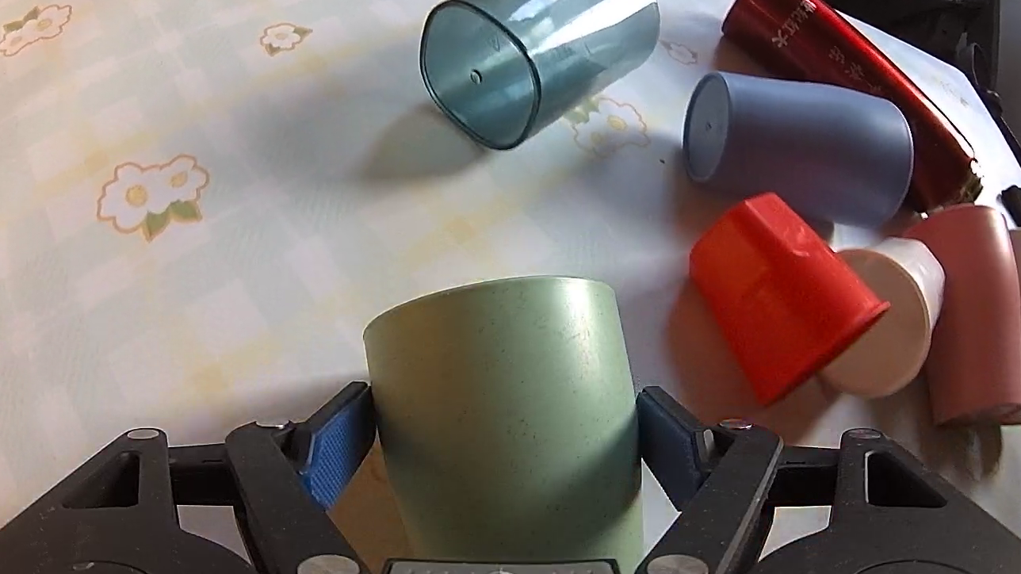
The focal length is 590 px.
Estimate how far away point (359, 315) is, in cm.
18.7
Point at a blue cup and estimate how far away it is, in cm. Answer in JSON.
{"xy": [537, 39], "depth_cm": 19.9}
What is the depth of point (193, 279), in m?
0.175
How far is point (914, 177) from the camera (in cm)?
29.7
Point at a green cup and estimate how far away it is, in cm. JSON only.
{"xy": [502, 386], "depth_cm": 11.2}
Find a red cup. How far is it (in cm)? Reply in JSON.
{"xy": [789, 304], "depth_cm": 18.3}
